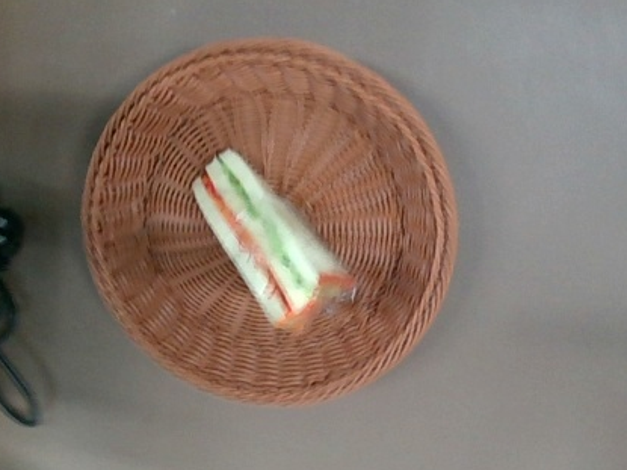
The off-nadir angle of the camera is 17 deg.
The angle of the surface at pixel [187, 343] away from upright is 34 deg.
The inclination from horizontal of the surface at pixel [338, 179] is 4 deg.
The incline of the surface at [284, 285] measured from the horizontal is 36 deg.
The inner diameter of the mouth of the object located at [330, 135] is 0.275 m.
